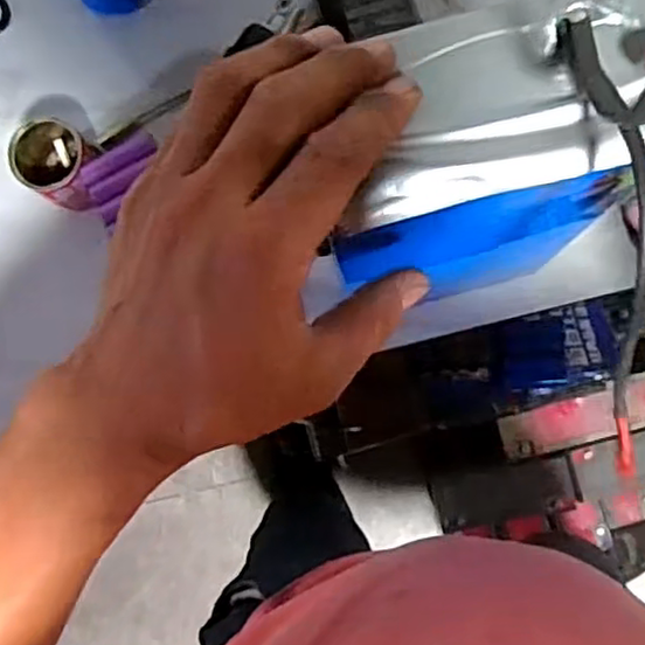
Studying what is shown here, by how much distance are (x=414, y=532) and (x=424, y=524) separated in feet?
0.102

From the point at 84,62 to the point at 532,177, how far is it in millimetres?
662

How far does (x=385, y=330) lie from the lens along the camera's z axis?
12.03 inches

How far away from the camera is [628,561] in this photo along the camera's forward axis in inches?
50.31

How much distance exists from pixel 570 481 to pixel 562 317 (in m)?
0.307

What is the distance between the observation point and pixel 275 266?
257mm

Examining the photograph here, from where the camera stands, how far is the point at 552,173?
0.311 metres

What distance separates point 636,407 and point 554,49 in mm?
825

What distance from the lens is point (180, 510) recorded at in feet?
4.715

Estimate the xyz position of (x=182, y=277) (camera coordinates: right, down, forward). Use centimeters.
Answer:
(-4.7, -1.5, 25.7)

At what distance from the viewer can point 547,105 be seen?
313 mm

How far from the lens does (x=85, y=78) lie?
2.762ft

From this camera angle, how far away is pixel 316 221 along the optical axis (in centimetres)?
26.4

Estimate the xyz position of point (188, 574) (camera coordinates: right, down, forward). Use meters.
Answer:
(-0.250, 0.469, 1.398)

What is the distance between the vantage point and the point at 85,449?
27.8 cm

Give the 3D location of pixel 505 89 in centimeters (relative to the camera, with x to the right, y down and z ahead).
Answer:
(7.3, -9.3, 31.4)
